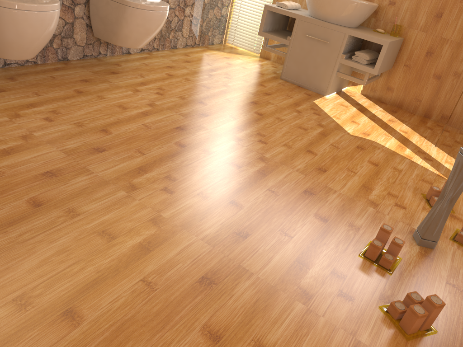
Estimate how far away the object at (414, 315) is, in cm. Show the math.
Edge pixels: (379, 306), (444, 306)
Real size ≈ 21.7 cm
Size in pixels = 444 - 379 = 65 px
Focal length ≈ 400 px
Depth = focal length · real size / size in pixels = 400 · 21.7 / 65 = 133.5 cm
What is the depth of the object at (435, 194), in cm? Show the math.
Edge pixels: (443, 184), (454, 213)
Real size ≈ 16.5 cm
Size in pixels = √((454 - 443)² + (213 - 184)²) = 31 px
Depth = focal length · real size / size in pixels = 400 · 16.5 / 31 = 212.9 cm
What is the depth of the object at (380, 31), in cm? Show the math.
Edge pixels: (373, 29), (386, 33)
Real size ≈ 11.8 cm
Size in pixels = √((386 - 373)² + (33 - 29)²) = 14 px
Depth = focal length · real size / size in pixels = 400 · 11.8 / 14 = 337.1 cm
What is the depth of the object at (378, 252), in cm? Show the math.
Edge pixels: (393, 227), (370, 262)
Real size ≈ 16.5 cm
Size in pixels = √((393 - 370)² + (262 - 227)²) = 42 px
Depth = focal length · real size / size in pixels = 400 · 16.5 / 42 = 157.1 cm
